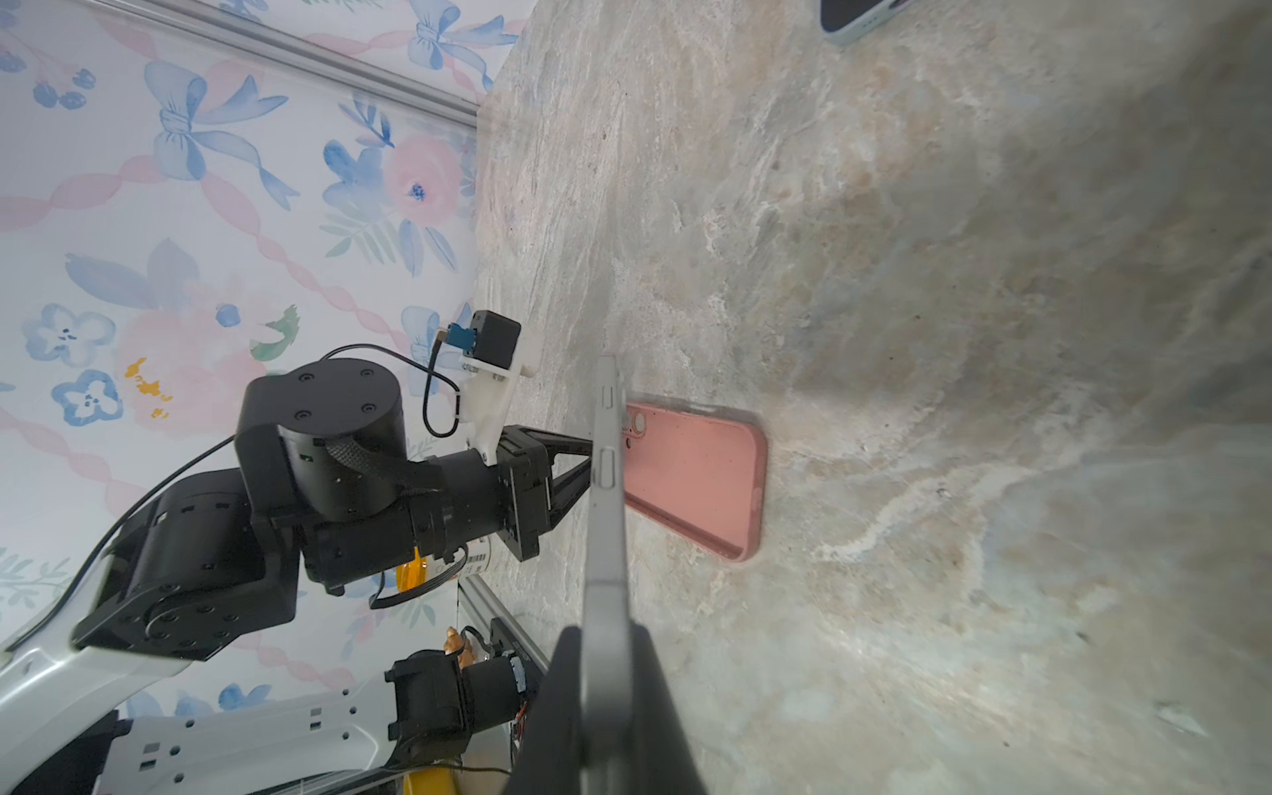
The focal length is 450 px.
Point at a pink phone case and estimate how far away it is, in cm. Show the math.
Position in the image: (695, 462)
Edge pixels: (681, 535), (704, 415)
Apparent size = √((704 - 681)² + (535 - 415)²) = 122 px
Real size ≈ 7.6 cm
Distance from the camera = focal length × real size / apparent size = 450 × 7.6 / 122 = 28.0 cm
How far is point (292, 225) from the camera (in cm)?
66.0
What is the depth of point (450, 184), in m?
0.785
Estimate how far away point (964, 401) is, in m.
0.167
